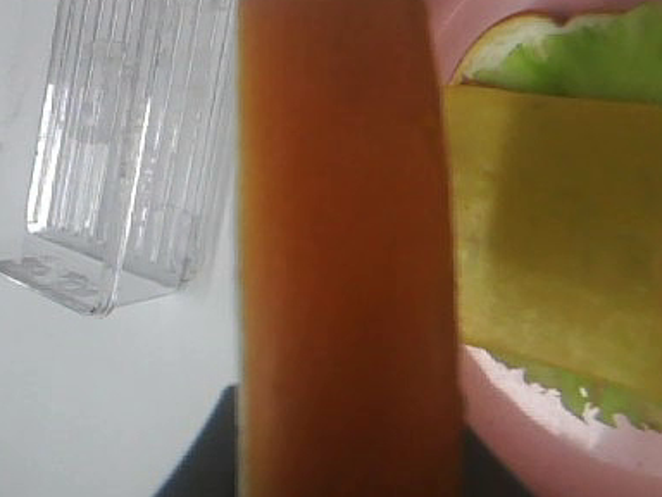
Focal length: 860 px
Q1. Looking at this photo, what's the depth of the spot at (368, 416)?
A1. 7.3 cm.

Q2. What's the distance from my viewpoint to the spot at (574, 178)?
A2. 24.5 cm.

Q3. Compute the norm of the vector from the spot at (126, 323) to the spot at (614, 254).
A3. 23.9 cm.

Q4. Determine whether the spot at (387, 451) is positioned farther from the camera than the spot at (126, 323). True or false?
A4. False.

